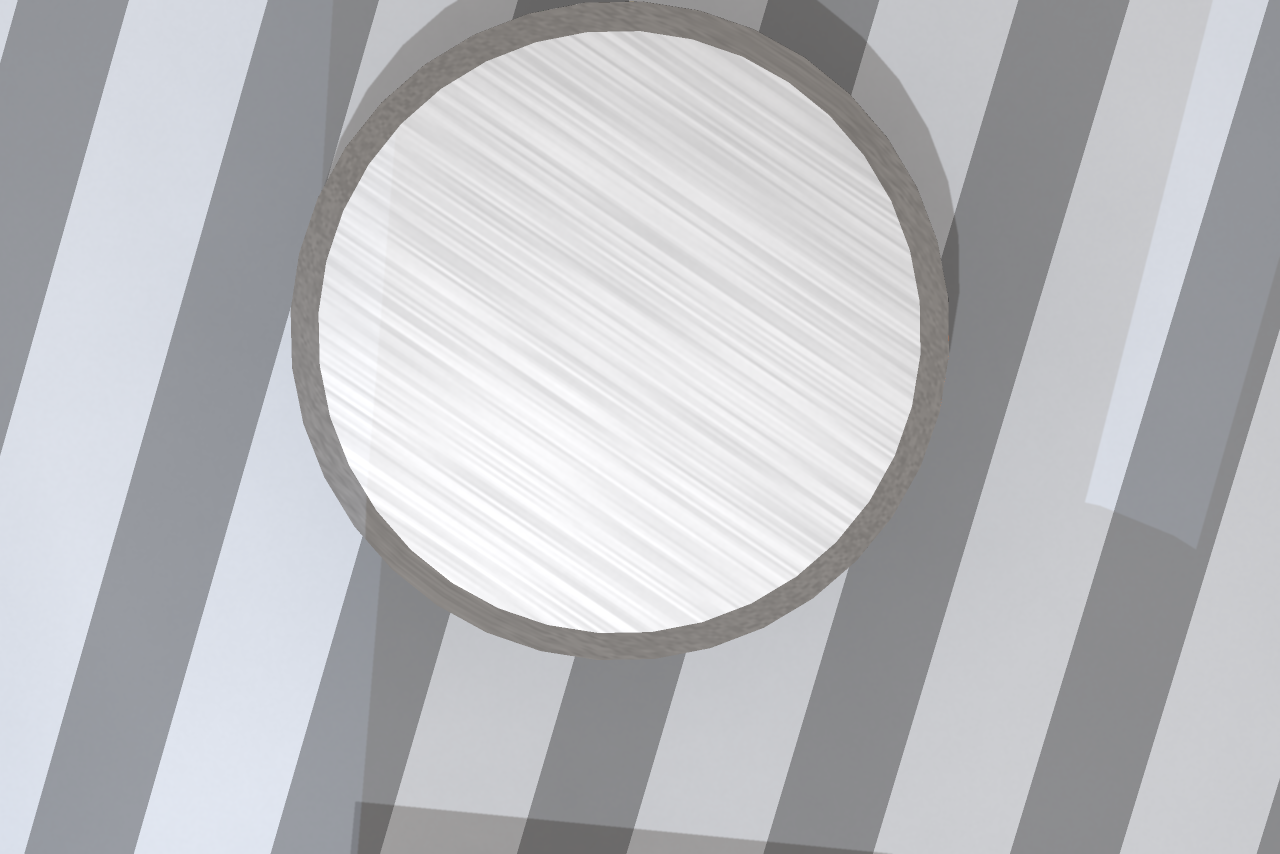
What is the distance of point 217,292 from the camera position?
451 mm

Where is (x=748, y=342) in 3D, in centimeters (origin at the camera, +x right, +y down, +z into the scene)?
(1.4, -1.1, 41.6)

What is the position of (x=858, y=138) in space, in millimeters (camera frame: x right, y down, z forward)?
(28, -37, 415)

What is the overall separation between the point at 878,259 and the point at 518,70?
0.052m

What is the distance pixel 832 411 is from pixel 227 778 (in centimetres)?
10.4

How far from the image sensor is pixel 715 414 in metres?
0.417

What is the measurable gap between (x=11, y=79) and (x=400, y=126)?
67mm

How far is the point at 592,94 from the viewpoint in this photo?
1.359 feet

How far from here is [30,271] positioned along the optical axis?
451 millimetres

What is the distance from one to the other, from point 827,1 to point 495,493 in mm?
86

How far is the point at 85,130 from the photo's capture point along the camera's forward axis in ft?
1.475

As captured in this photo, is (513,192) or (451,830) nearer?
(513,192)

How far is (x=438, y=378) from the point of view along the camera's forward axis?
0.416m

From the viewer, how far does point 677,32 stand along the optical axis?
0.414 metres

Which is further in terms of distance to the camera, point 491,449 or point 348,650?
point 348,650

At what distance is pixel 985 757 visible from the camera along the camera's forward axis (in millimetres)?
454

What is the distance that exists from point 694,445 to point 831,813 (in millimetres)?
67

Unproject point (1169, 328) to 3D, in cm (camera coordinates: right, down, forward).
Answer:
(7.3, -1.4, 45.1)

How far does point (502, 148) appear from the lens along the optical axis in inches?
16.33

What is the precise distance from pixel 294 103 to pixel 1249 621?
0.150 metres
